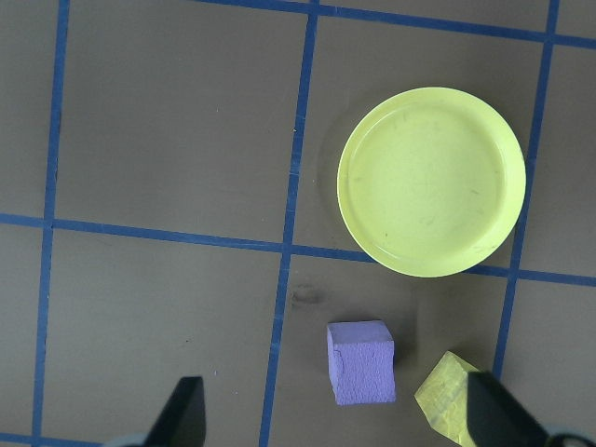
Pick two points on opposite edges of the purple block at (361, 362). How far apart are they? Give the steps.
Physical size ≈ 7.6 cm
Opposite edges: (359, 322), (363, 402)
Apparent size = √((363 − 359)² + (402 − 322)²) = 80 px
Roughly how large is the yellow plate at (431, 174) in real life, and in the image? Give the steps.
Physical size ≈ 18.5 cm
Opposite edges: (431, 88), (431, 276)
Apparent size = 276 − 88 = 188 px
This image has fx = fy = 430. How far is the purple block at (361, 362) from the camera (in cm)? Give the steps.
Depth = focal length × physical size ÷ apparent size = 430 × 7.6 ÷ 80 = 40.9 cm
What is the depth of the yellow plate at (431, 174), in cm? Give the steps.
Depth = focal length × physical size ÷ apparent size = 430 × 18.5 ÷ 188 = 42.3 cm
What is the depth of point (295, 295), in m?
0.450
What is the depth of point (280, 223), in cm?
44.3
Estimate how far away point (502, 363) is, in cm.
46.0
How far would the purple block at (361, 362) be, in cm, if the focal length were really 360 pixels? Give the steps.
Depth = focal length × physical size ÷ apparent size = 360 × 7.6 ÷ 80 = 34.2 cm
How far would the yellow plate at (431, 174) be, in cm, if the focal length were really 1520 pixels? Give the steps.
Depth = focal length × physical size ÷ apparent size = 1520 × 18.5 ÷ 188 = 149.6 cm
